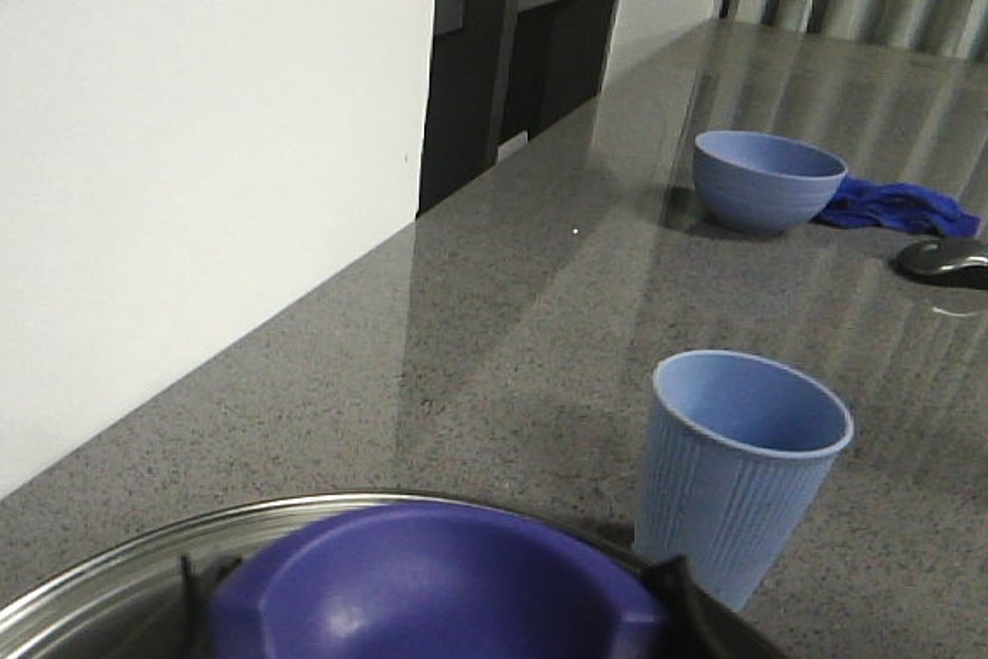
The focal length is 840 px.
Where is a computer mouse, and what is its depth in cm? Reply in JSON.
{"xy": [949, 263], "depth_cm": 74.8}
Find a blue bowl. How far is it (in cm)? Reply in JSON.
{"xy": [764, 182], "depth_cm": 76.0}
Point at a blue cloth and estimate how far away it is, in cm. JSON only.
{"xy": [909, 207], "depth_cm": 87.1}
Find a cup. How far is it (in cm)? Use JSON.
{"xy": [749, 423], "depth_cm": 40.1}
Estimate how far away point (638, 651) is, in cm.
9.2
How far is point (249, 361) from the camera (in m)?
0.538
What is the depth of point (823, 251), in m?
0.802
